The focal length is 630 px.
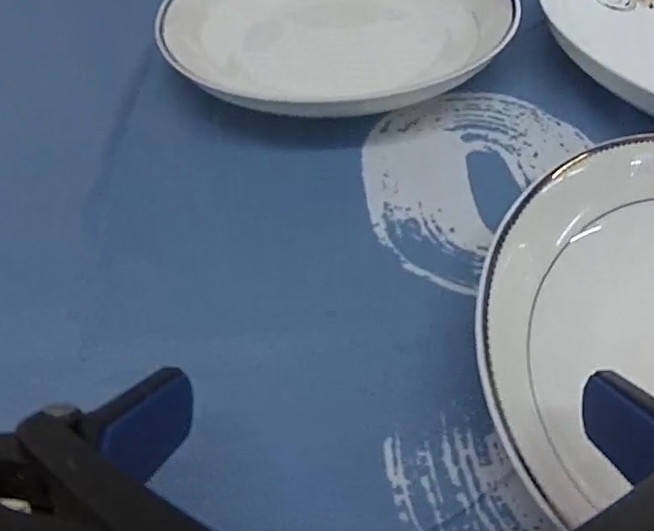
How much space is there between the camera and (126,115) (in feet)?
0.933

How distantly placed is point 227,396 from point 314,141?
120 millimetres

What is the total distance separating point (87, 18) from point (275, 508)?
31.8 centimetres

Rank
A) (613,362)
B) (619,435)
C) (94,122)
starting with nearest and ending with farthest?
1. (619,435)
2. (613,362)
3. (94,122)

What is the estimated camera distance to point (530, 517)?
6.30 inches

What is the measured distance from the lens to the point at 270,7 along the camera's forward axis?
32.4 cm

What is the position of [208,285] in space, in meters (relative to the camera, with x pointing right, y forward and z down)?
(-0.042, 0.218, 0.007)

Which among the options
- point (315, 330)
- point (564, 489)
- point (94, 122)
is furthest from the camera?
point (94, 122)

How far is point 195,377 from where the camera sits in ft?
0.645

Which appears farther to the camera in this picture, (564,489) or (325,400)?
(325,400)

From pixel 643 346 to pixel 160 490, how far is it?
155mm

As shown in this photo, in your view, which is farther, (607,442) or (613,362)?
(613,362)

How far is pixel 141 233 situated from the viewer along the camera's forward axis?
236 millimetres

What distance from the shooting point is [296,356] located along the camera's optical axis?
0.653ft

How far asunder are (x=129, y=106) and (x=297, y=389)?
0.172 metres

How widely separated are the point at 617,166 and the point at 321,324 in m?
0.119

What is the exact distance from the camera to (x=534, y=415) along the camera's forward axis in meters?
0.163

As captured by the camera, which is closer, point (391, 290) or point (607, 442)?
point (607, 442)

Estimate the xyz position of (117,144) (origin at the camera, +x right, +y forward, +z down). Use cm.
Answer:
(-9.6, 27.1, -5.3)

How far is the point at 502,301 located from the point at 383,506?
2.70 inches

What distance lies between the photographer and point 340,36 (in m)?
0.305

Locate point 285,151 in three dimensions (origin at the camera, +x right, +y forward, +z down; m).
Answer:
(-0.018, 0.260, -0.047)

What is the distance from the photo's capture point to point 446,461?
0.174m
